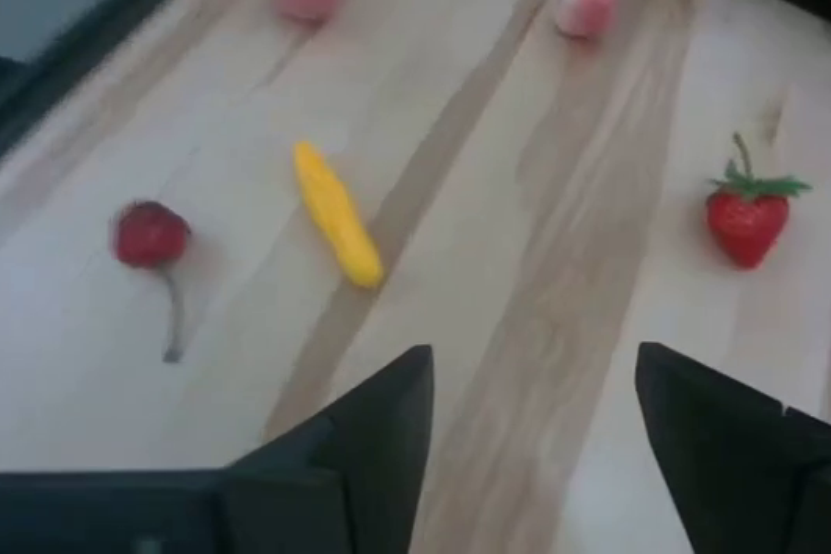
- Suppose the red strawberry seen at x=745, y=204 gets towed away from the yellow banana. Which side of the red strawberry seen at x=745, y=204 is at the back, left or right?
- Left
- If the arm carries something sideways from the red strawberry seen at x=745, y=204 to the yellow banana, which direction does it move across the picture, left or right?
- Left
